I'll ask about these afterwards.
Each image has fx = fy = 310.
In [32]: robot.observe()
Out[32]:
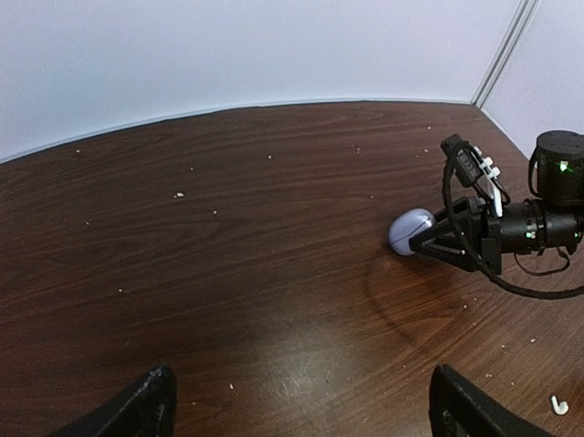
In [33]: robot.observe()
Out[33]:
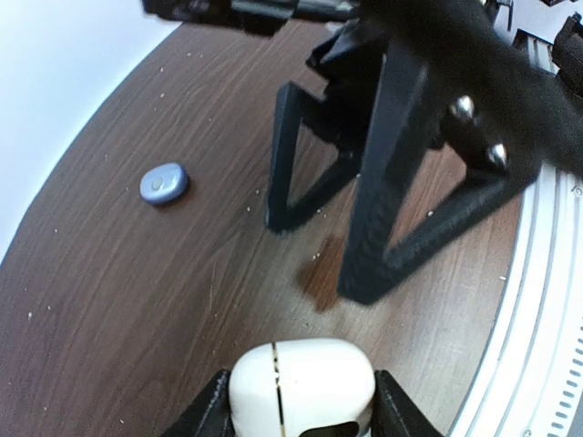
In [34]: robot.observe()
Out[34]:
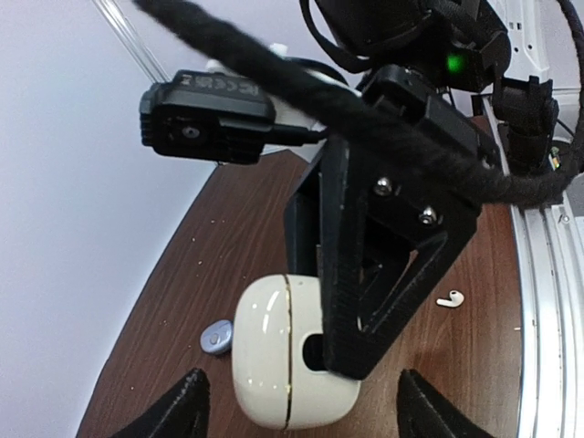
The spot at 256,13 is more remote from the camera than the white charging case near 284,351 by 0.44 m.
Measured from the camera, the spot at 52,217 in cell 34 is 0.49 m away.
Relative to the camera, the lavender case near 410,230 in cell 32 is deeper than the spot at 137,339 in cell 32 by 0.09 m.
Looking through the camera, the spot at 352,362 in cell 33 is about 0.08 m away.
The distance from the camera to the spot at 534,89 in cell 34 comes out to 0.26 m.
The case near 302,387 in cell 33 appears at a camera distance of 0.07 m.
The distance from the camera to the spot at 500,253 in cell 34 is 0.32 m.
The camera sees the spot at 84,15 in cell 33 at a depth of 0.38 m.
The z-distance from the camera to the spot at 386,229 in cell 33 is 0.08 m.
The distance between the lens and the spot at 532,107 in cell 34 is 0.28 m.
